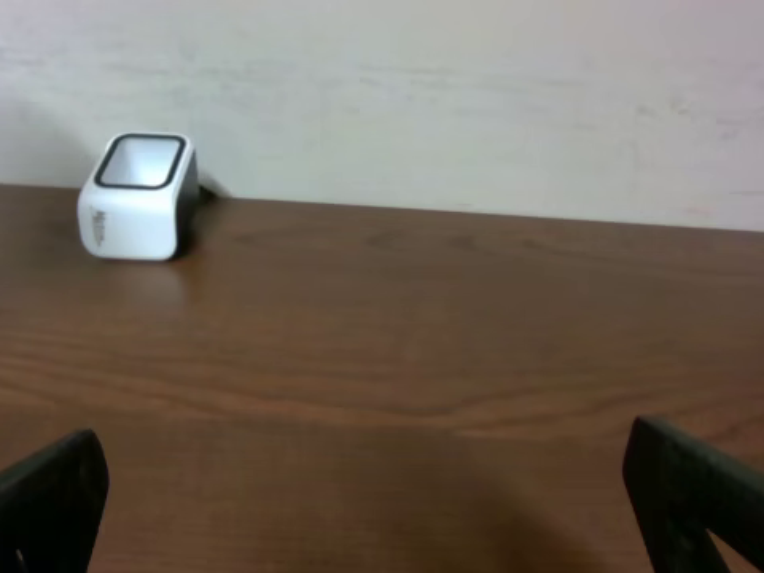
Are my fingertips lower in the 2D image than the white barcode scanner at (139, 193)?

Yes

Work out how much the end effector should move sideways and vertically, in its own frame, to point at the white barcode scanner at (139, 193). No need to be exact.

193 millimetres to the left, 44 millimetres down

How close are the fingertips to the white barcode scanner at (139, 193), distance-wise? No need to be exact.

About 423 millimetres

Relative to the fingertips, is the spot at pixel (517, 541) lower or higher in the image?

Lower

